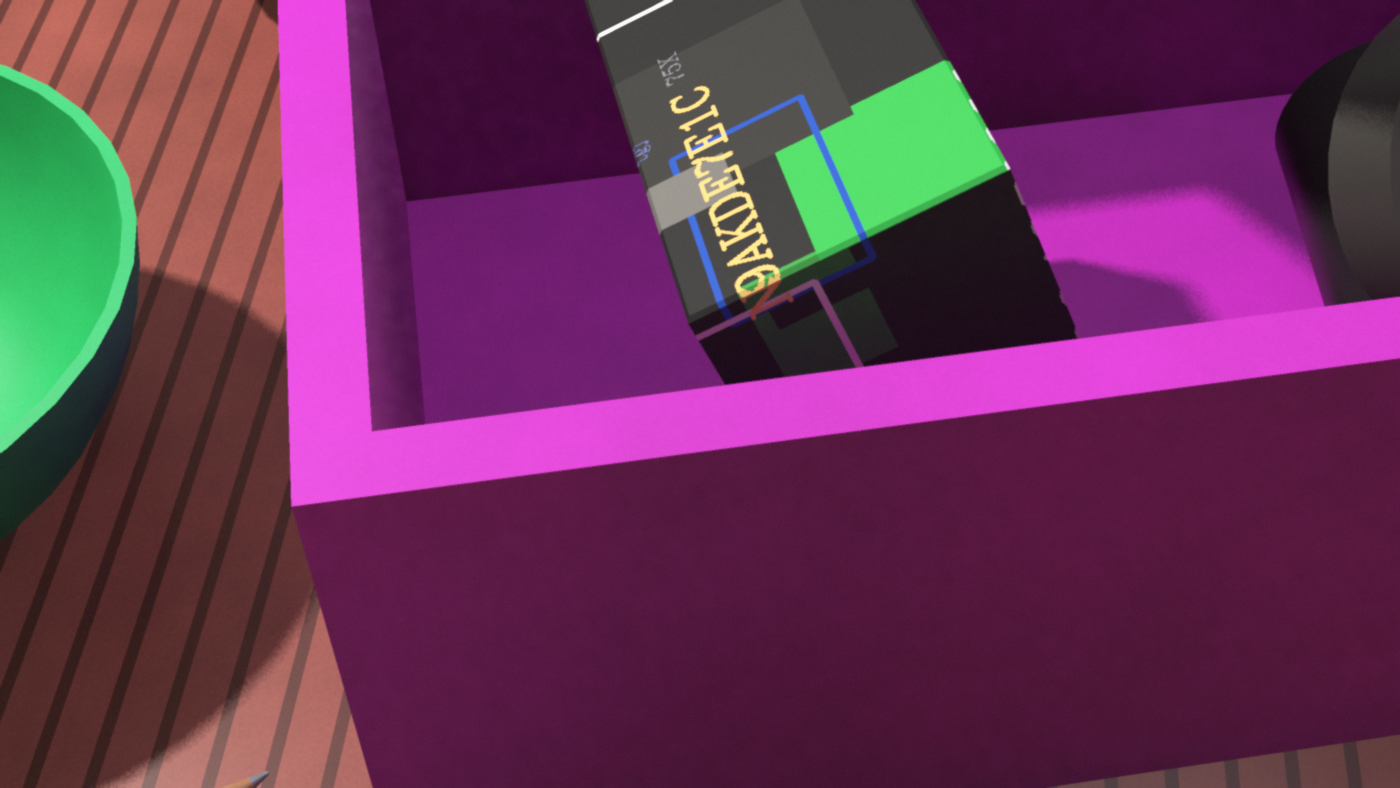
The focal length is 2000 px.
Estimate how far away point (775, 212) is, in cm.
34.5
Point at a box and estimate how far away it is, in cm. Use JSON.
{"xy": [823, 185], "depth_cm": 34.5}
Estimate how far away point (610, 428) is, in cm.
30.5
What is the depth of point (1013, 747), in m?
0.384
